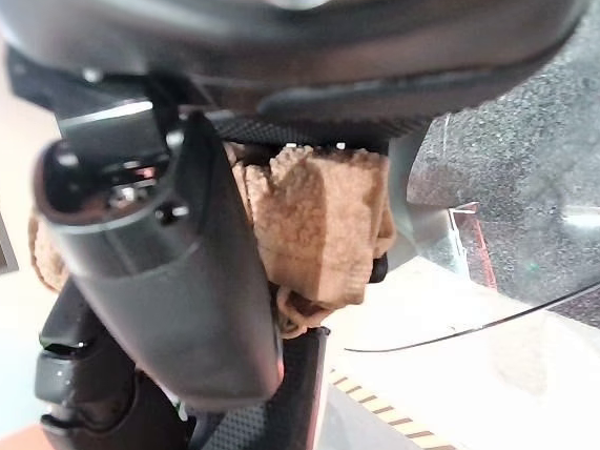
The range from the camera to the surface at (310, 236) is 103 mm.
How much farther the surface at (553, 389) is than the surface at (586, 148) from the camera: 102 mm.
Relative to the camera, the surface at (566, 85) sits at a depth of 457 mm.
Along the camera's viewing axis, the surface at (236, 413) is 152 mm out.
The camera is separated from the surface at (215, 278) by 66 mm.
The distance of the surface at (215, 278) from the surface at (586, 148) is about 585 mm.
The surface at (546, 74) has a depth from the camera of 468 mm.
